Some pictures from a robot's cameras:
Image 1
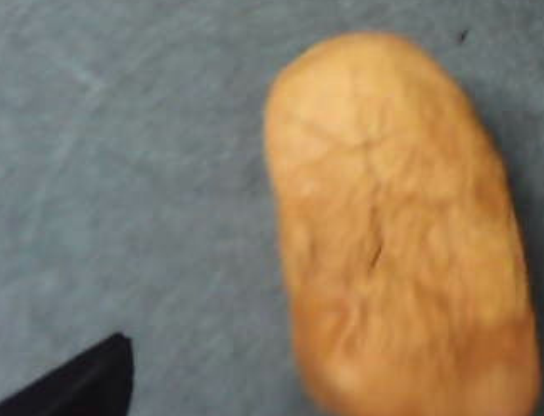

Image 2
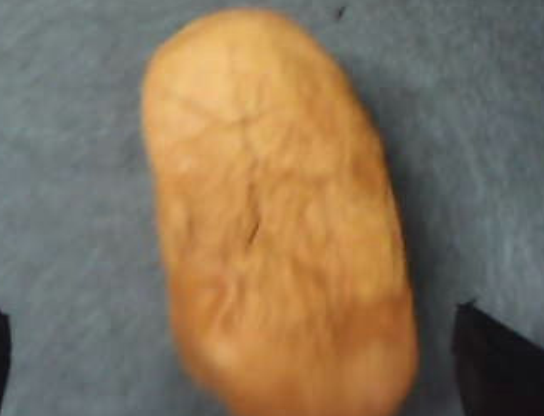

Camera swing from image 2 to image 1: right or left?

left

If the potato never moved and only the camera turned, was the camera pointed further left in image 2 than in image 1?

no

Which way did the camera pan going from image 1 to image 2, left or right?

right

